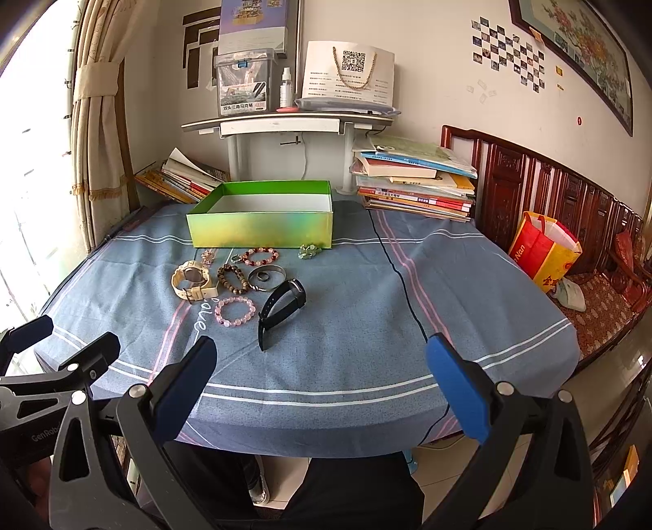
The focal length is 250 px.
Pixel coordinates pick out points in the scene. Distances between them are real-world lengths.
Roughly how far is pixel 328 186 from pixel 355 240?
18.3 centimetres

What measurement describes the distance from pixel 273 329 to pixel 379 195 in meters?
0.448

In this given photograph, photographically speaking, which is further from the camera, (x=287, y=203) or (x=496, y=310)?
(x=287, y=203)

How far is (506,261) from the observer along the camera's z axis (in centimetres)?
44.7

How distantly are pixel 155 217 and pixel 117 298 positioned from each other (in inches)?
13.43

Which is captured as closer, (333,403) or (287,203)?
(333,403)

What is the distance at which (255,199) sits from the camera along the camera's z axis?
0.601 meters

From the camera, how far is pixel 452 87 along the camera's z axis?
23.87 inches

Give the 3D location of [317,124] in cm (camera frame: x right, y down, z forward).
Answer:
(-0.9, -28.1, 44.4)

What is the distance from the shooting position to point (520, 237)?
26.94 inches

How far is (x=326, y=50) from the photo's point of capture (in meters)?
0.467

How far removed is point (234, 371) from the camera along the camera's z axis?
0.817 ft

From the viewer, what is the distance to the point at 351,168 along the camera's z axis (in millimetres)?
618

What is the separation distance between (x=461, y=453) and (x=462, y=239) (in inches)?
31.53

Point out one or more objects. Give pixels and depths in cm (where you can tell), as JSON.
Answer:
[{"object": "pink bead bracelet", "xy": [235, 312]}, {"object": "small green trinket", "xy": [309, 251], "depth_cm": 43.8}, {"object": "open green box", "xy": [261, 222], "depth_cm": 43.1}, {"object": "black watch", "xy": [283, 304]}, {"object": "red-and-yellow bag", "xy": [542, 251]}, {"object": "cream watch", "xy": [193, 281], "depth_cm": 36.0}]

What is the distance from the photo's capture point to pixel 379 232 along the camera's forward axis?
52.9cm

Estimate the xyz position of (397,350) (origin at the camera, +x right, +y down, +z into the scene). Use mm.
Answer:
(90, 102, 281)

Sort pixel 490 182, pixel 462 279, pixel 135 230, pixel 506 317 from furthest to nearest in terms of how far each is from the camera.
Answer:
pixel 490 182 > pixel 135 230 > pixel 462 279 > pixel 506 317
